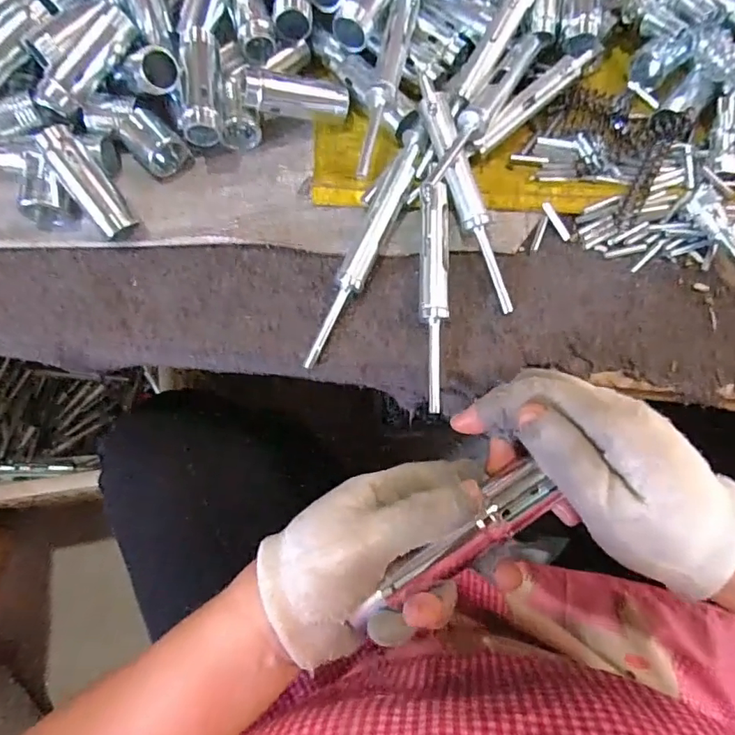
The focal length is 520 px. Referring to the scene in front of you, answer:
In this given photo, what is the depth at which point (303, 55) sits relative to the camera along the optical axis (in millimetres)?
368

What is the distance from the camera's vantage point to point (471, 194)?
12.82 inches

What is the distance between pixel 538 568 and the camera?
17.98 inches

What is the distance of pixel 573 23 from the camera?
0.344 m

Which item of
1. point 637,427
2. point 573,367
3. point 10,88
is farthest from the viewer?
point 10,88

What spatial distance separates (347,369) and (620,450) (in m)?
0.166

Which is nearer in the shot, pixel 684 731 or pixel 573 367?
pixel 684 731

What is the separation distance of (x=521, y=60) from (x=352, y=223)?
6.24 inches

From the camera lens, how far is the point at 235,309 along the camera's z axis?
33.0 cm

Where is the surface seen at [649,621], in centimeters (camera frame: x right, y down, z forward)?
(21.9, 19.8, 40.6)

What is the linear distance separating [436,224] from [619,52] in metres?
0.209

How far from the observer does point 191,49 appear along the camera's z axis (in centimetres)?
33.7

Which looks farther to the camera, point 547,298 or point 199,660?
point 547,298

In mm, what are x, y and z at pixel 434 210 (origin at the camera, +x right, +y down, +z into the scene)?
(42, -99, 327)

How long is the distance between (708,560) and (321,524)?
6.28 inches

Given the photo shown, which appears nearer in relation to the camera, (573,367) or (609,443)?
(609,443)

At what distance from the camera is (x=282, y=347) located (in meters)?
0.327

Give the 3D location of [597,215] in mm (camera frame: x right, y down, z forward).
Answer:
(153, -100, 345)

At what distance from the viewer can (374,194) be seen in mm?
338

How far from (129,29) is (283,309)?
8.09 inches

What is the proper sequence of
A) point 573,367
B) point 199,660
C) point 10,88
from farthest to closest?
1. point 10,88
2. point 573,367
3. point 199,660

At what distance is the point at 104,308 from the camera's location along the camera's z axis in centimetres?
32.9

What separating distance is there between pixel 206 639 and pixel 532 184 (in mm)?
328
